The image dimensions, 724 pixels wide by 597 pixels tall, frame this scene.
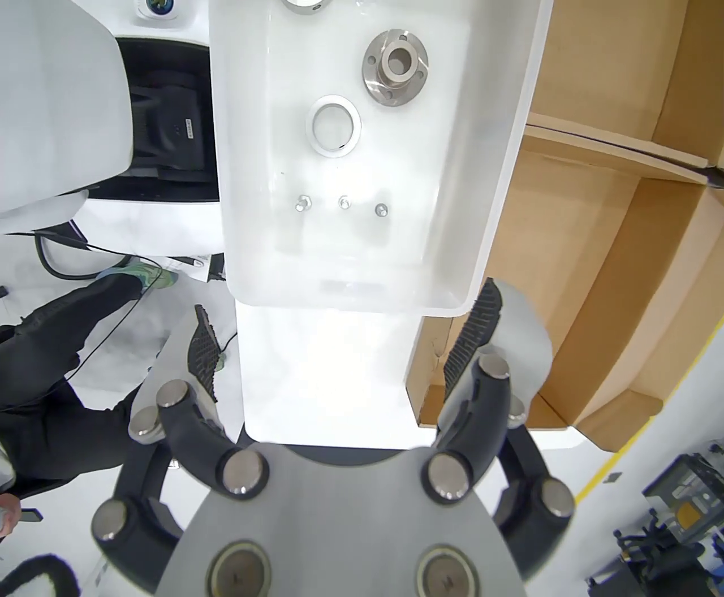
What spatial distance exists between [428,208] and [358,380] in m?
0.242

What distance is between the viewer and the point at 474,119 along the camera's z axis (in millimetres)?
233

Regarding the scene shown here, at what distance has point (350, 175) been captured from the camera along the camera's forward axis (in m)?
0.265

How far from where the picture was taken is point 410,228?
28.6 cm

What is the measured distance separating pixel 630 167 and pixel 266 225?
1.190 ft

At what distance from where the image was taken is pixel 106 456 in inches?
28.18

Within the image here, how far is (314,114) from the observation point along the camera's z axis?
0.234 metres

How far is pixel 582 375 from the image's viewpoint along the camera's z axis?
0.324 meters

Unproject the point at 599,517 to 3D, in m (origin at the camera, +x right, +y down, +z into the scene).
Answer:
(2.047, 1.828, 1.914)

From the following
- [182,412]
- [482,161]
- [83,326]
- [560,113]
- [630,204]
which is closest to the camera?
[182,412]

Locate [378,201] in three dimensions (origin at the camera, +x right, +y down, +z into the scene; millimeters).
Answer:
(32, -89, 276)

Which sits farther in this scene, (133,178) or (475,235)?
(133,178)

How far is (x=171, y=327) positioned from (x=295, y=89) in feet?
3.814

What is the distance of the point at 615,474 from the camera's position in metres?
1.657

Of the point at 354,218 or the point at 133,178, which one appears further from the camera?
the point at 133,178

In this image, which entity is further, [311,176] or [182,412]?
[311,176]

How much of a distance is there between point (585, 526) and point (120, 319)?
3539mm

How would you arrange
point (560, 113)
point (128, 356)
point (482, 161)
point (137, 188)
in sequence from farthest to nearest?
point (128, 356) → point (137, 188) → point (560, 113) → point (482, 161)

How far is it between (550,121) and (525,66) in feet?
0.193

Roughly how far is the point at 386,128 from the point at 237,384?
1.305 metres

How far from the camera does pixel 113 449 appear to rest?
2.370 ft

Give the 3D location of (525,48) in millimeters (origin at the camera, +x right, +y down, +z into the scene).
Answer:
(111, -148, 153)

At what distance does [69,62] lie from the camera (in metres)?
0.198
